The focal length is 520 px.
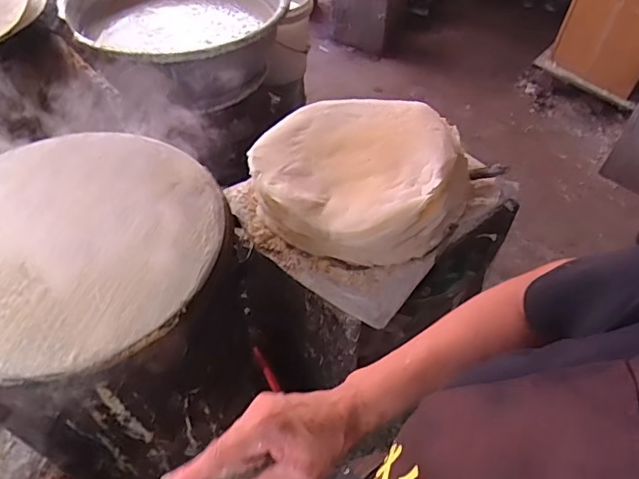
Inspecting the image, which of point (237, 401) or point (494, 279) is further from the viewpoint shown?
point (494, 279)

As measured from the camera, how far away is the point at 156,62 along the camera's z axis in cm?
119.1

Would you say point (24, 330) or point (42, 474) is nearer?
point (24, 330)

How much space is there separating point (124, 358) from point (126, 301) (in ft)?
0.207

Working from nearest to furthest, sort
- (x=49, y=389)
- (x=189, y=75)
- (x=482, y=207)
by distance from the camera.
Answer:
(x=49, y=389)
(x=482, y=207)
(x=189, y=75)

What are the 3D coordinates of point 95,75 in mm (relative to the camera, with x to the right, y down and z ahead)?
(-460, -338, 1077)

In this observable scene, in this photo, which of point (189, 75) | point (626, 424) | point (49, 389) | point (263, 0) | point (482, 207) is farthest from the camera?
point (263, 0)

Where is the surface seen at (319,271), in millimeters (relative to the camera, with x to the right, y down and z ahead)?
(0, 55, 875)

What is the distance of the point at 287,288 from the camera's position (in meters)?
1.009

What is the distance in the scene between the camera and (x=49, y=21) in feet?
3.387

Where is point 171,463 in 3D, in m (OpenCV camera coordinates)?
(-0.225, 0.343, 0.797)

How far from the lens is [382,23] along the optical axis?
86.34 inches

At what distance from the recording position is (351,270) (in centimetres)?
87.0

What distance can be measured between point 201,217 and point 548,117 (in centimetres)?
188.1

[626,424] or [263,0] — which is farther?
[263,0]

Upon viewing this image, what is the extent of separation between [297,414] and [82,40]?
3.678ft

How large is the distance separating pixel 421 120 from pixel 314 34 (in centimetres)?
153.4

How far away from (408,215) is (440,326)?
15.29 inches

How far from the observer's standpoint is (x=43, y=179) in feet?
2.203

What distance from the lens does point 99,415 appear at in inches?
24.35

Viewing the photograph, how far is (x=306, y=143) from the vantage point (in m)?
0.943

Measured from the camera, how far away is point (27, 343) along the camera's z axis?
0.546 metres

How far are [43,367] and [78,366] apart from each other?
35 mm
